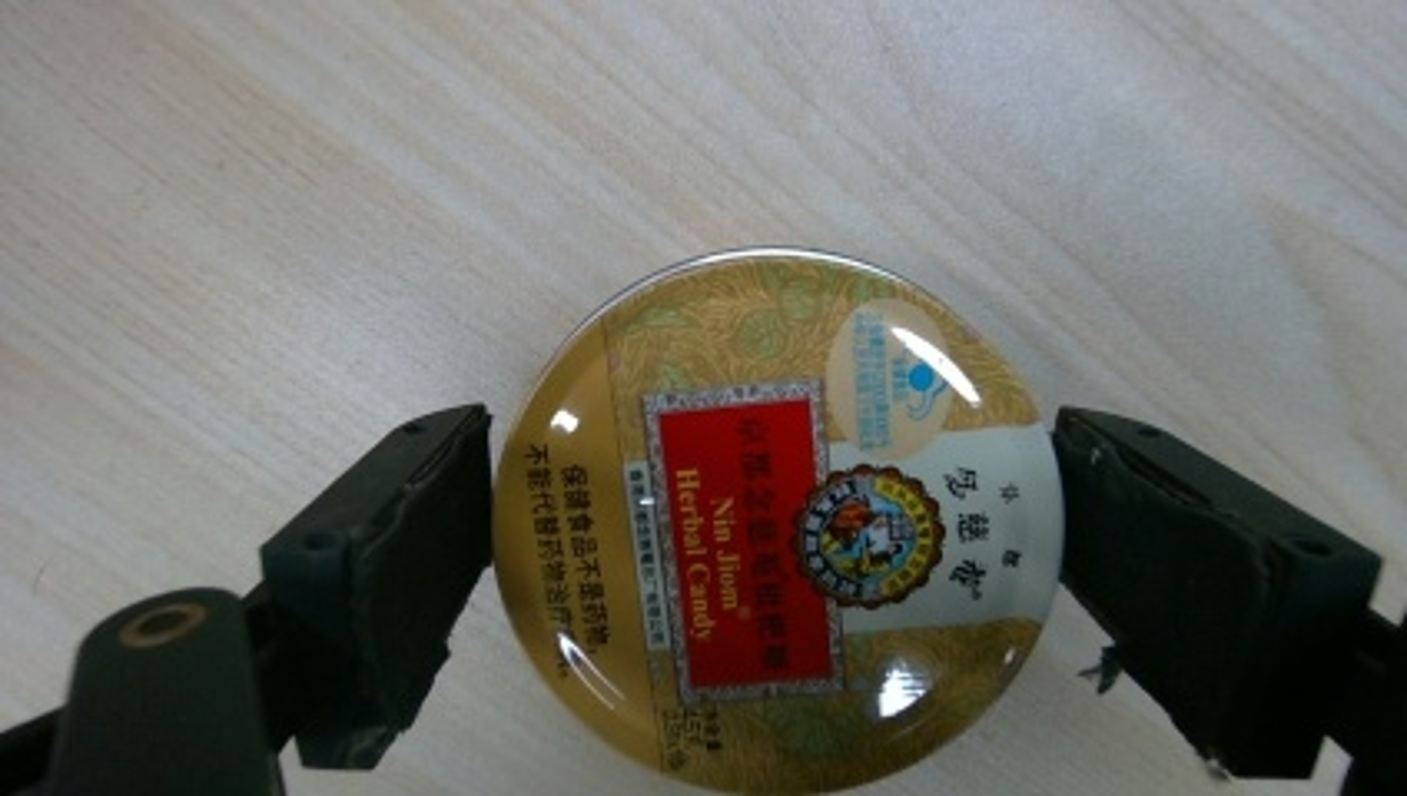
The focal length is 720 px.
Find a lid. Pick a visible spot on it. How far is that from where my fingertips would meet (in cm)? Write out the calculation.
Where the fingertips would meet: pixel (759, 439), depth ≈ 11.2 cm
Lid: pixel (778, 512), depth ≈ 8.4 cm
Forward = object depth - fingertip depth = 8.4 - 11.2 = -2.8 cm
Right of the fingertips ≈ 0.0 cm
Down from the fingertips ≈ 0.7 cm
Straight-line distance = √(forward² + right² + down²) = √((-2.8)² + 0.0² + 0.7²) = 2.9 cm
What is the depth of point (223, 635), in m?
0.06
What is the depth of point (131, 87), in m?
0.10
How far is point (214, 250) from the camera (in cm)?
10.7
